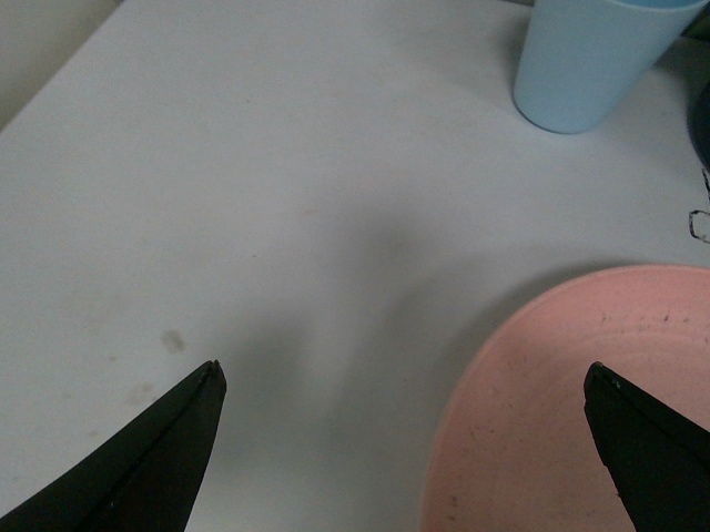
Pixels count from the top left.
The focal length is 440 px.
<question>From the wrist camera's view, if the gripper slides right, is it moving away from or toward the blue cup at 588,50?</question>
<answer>Toward</answer>
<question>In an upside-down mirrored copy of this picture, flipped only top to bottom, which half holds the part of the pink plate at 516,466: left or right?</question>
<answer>Right</answer>
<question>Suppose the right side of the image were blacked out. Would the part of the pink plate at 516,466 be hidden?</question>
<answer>Yes</answer>
